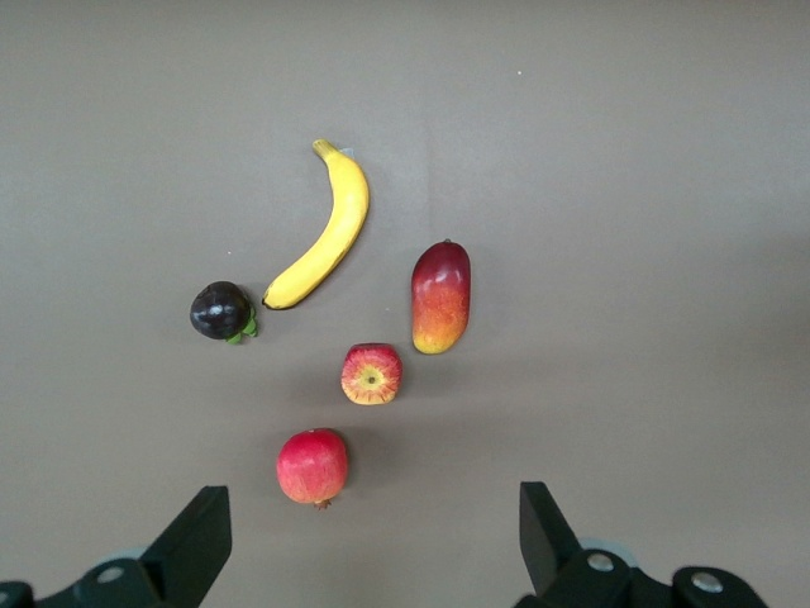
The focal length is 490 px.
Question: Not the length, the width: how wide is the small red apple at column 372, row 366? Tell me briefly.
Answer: 6.1 centimeters, roughly.

